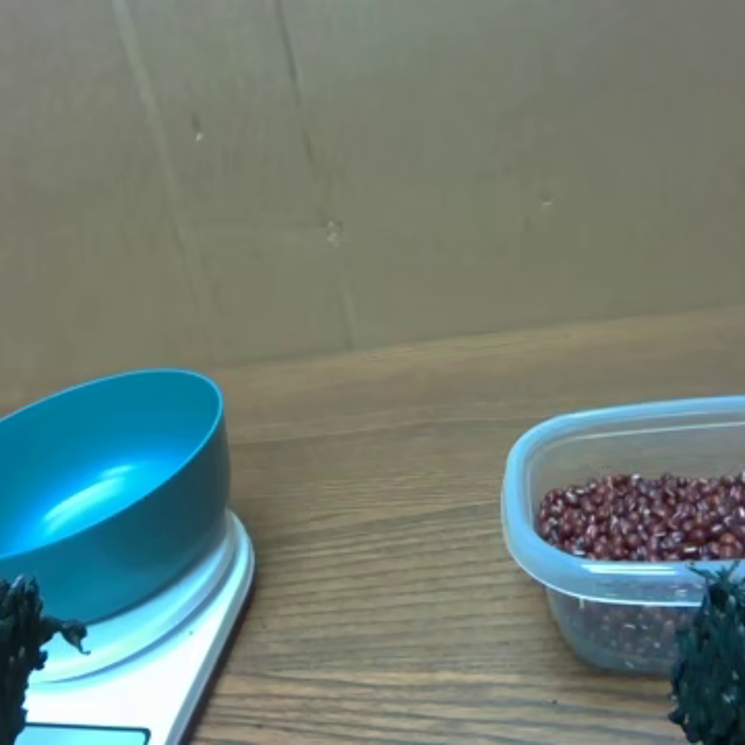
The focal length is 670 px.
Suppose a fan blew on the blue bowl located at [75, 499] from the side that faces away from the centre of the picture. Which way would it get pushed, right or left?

Right

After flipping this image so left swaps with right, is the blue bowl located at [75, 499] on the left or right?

Right

